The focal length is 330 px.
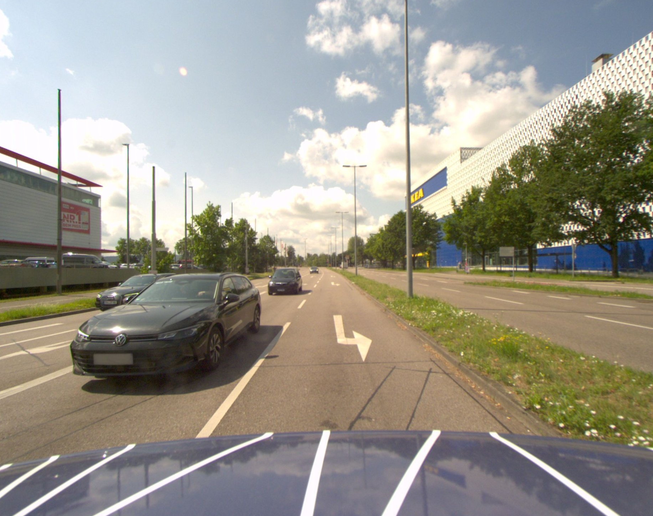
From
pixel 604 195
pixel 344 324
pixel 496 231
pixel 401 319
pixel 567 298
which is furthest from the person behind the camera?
pixel 496 231

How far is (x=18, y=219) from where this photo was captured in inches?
3075

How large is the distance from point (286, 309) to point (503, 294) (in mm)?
13123

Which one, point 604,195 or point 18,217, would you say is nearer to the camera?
point 604,195

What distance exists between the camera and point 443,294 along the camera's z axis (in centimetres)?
1805

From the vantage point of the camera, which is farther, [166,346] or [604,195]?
[604,195]

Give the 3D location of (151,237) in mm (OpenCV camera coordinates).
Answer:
(-14166, -1617, 26378)

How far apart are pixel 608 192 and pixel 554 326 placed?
994 inches

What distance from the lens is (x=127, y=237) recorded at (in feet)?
109

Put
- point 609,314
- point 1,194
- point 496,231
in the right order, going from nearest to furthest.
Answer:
point 609,314 < point 496,231 < point 1,194

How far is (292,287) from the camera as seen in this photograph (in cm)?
1768

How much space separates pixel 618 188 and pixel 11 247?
108971mm

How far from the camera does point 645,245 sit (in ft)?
130

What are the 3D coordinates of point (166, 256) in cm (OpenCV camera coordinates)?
(-1509, -7, 3065)

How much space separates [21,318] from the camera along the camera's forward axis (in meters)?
10.8

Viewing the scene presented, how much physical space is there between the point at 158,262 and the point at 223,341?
1098 inches

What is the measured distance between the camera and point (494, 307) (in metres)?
12.8

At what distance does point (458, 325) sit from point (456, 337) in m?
1.45

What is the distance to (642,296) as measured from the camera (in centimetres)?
1605

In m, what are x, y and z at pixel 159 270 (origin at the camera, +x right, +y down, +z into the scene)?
(-15.46, 1.19, 29.97)

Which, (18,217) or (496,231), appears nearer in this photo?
(496,231)

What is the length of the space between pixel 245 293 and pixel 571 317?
33.2 ft

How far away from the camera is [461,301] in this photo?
14.6 m
